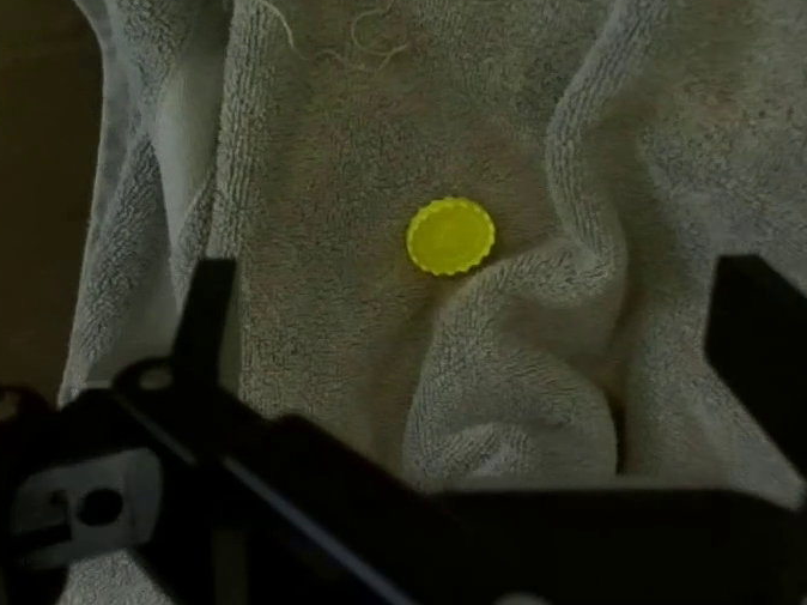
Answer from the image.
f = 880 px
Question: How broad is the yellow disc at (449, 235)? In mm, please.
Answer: Around 31 mm across.

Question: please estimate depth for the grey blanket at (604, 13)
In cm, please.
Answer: I'd say 28.6 cm.

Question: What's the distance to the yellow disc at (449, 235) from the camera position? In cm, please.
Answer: The yellow disc at (449, 235) sits about 31.3 cm away.

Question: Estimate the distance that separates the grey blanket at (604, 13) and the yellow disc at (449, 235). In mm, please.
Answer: Somewhere around 91 mm.

